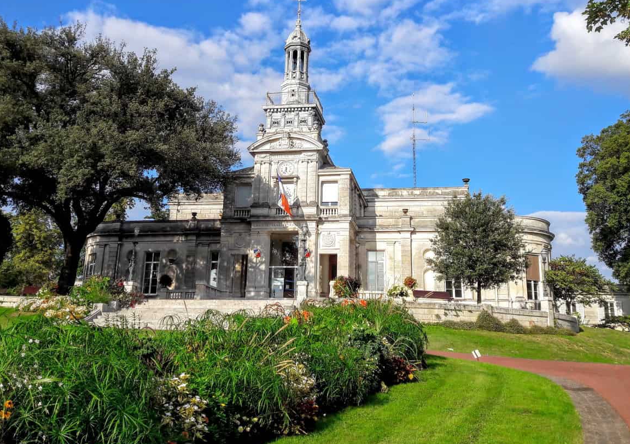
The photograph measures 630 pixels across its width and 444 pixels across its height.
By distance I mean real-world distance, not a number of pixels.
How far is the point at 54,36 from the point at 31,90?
10.3 ft

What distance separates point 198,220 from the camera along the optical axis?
34858 mm

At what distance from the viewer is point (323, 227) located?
31.0 metres

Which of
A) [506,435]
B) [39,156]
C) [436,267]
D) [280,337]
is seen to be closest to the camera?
[506,435]

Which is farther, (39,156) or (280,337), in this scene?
(39,156)

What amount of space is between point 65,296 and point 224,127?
41.7 feet

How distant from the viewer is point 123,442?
4.72 metres

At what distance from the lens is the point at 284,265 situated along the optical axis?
107 feet

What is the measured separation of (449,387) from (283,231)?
70.1 ft

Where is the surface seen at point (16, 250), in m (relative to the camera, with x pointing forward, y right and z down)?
(44.28, -26.65, 2.56)

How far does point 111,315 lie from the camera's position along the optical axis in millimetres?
18654

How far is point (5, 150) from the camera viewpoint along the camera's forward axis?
23.4m

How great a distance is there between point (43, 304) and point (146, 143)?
34.0 ft

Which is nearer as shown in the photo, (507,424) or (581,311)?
(507,424)

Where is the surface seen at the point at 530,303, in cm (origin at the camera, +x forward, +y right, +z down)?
(3229, 1373, 521)

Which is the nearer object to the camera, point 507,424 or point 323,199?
point 507,424

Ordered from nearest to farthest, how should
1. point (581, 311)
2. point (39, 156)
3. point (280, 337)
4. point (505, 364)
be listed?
point (280, 337) → point (505, 364) → point (39, 156) → point (581, 311)

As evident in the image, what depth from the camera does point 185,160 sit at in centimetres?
2627

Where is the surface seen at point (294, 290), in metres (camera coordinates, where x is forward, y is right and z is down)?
(31.03, -1.27, 4.21)

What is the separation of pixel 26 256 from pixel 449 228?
36.1 meters

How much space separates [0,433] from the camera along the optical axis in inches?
180

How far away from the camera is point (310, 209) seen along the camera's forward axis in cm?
3097

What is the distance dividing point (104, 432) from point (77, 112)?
78.5 feet
